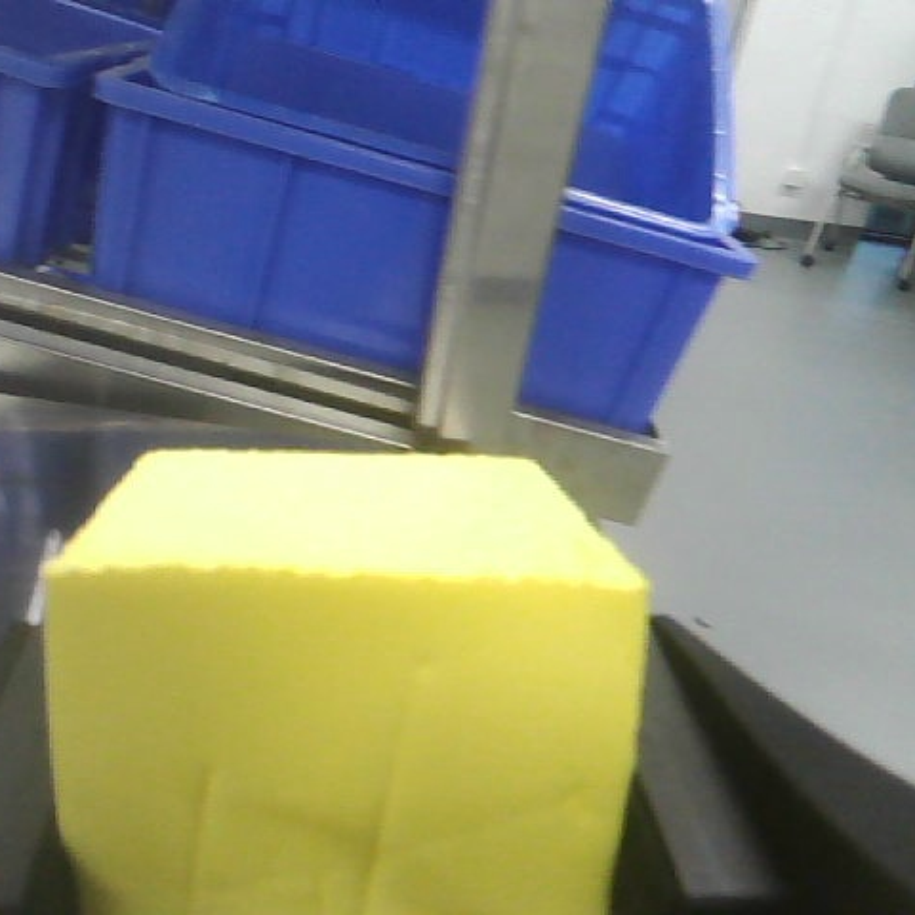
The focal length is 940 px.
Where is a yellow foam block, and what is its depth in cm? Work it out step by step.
Location: (340, 708)
Opposite edges: (46, 682), (643, 682)
Apparent size = 643 - 46 = 597 px
True size ~ 5.1 cm
Distance = focal length * true size / apparent size = 940 * 5.1 / 597 = 8.0 cm
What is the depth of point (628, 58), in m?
0.910
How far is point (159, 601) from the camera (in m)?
0.076
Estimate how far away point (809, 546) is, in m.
2.258
